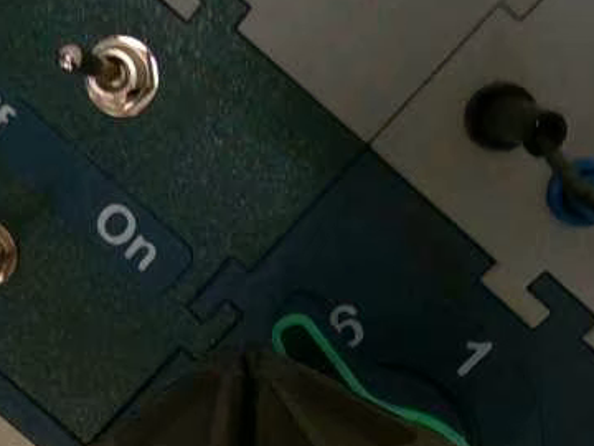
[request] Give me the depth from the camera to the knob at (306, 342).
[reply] 15.7 centimeters
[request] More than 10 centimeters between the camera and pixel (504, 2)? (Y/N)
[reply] Y
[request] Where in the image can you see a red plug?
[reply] Not in frame
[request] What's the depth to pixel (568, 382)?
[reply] 16.0 centimeters
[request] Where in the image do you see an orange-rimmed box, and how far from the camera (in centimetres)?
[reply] Not found
